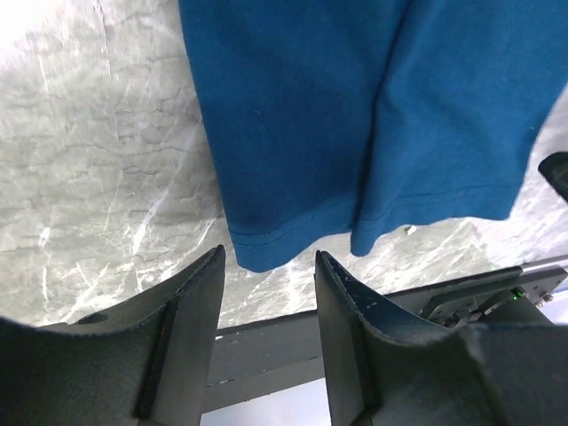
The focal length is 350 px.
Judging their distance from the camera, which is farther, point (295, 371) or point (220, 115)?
point (295, 371)

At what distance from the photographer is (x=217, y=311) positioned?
0.134m

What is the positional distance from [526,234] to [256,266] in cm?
26.0

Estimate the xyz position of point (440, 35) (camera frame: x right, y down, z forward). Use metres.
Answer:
(0.063, -0.071, 0.137)

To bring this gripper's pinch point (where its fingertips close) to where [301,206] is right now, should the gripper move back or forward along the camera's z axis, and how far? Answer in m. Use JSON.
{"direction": "forward", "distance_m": 0.022}

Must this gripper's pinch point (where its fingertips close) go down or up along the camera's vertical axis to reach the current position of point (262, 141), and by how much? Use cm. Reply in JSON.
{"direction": "up", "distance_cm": 4.8}

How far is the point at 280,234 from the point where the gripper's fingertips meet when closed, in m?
0.027

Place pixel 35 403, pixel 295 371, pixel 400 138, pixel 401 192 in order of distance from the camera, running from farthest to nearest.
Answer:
pixel 295 371
pixel 401 192
pixel 400 138
pixel 35 403

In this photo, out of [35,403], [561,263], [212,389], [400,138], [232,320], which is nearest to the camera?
[35,403]

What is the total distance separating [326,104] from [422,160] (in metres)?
0.064

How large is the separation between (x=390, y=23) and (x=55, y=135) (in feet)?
0.413

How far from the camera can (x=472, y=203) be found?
211 mm

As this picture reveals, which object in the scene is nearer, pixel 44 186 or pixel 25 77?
pixel 25 77

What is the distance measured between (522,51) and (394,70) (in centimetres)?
7.0

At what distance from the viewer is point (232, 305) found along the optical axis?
220mm

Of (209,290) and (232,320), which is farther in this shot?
(232,320)

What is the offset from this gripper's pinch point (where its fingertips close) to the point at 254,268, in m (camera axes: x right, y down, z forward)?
(-0.009, 0.010, 0.031)

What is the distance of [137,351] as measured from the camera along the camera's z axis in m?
0.062

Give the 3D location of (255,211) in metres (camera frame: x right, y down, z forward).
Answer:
(-0.013, -0.002, 0.162)

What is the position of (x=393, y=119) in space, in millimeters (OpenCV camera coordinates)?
(47, -41, 148)

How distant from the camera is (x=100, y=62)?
10.9 centimetres

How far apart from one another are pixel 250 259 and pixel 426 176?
10.3cm

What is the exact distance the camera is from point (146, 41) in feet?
0.358

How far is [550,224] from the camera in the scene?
12.02 inches

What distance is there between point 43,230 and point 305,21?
5.11 inches

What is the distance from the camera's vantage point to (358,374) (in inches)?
2.53

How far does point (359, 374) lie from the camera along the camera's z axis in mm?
63
